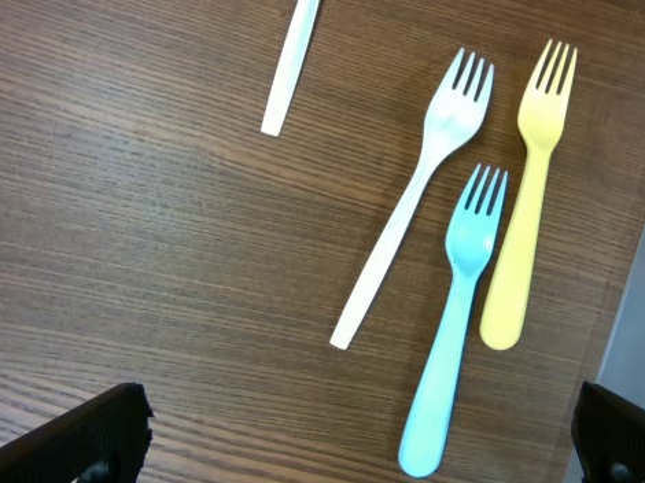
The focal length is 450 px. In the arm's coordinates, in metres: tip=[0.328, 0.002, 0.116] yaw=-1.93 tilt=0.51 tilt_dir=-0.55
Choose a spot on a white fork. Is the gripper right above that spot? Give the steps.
White fork: at (459, 107)
Spot straight below the gripper: (333, 325)
Gap right in the image ≈ 0.060 m
Gap up in the image ≈ 0.109 m
Image right, in the arm's axes = (cos(yaw), sin(yaw)) = (cos(-1.93), sin(-1.93)) = (-0.352, -0.936)
Image up, in the arm's axes = (-sin(yaw), cos(yaw)) = (0.936, -0.352)
Move = gap right × image right + gap up × image up = 0.060 × (-0.352, -0.936) + 0.109 × (0.936, -0.352) = (0.081, -0.095) m
Target = tip + move = (0.328, 0.002) + (0.081, -0.095) = (0.409, -0.093) m
Length of the move = √(0.081² + (-0.095)²) = 0.125 m
Lined up (within 0.02 m)? 0.125 ≥ 0.02, so no
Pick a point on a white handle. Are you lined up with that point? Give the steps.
White handle: at (382, 255)
Spot straight below the gripper: (333, 325)
Gap right in the image ≈ 0.024 m
Gap up in the image ≈ 0.035 m
Image right, in the arm's axes = (cos(yaw), sin(yaw)) = (cos(-1.93), sin(-1.93)) = (-0.352, -0.936)
Image up, in the arm's axes = (-sin(yaw), cos(yaw)) = (0.936, -0.352)
Move = gap right × image right + gap up × image up = 0.024 × (-0.352, -0.936) + 0.035 × (0.936, -0.352) = (0.024, -0.035) m
Target = tip + move = (0.328, 0.002) + (0.024, -0.035) = (0.352, -0.033) m
Length of the move = √(0.024² + (-0.035)²) = 0.042 m
Lined up (within 0.02 m)? 0.042 ≥ 0.02, so no
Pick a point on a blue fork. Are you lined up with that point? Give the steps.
Blue fork: at (474, 227)
Spot straight below the gripper: (333, 325)
Gap right in the image ≈ 0.072 m
Gap up in the image ≈ 0.050 m
Image right, in the arm's axes = (cos(yaw), sin(yaw)) = (cos(-1.93), sin(-1.93)) = (-0.352, -0.936)
Image up, in the arm's axes = (-sin(yaw), cos(yaw)) = (0.936, -0.352)
Move = gap right × image right + gap up × image up = 0.072 × (-0.352, -0.936) + 0.050 × (0.936, -0.352) = (0.021, -0.085) m
Target = tip + move = (0.328, 0.002) + (0.021, -0.085) = (0.349, -0.083) m
Length of the move = √(0.021² + (-0.085)²) = 0.088 m
Lined up (within 0.02 m)? 0.088 ≥ 0.02, so no
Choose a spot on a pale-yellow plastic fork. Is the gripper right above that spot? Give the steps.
Pale-yellow plastic fork: at (546, 95)
Spot straight below the gripper: (333, 325)
Gap right in the image ≈ 0.111 m
Gap up in the image ≈ 0.121 m
Image right, in the arm's axes = (cos(yaw), sin(yaw)) = (cos(-1.93), sin(-1.93)) = (-0.352, -0.936)
Image up, in the arm's axes = (-sin(yaw), cos(yaw)) = (0.936, -0.352)
Move = gap right × image right + gap up × image up = 0.111 × (-0.352, -0.936) + 0.121 × (0.936, -0.352) = (0.074, -0.146) m
Target = tip + move = (0.328, 0.002) + (0.074, -0.146) = (0.402, -0.144) m
Length of the move = √(0.074² + (-0.146)²) = 0.164 m
Lined up (within 0.02 m)? 0.164 ≥ 0.02, so no
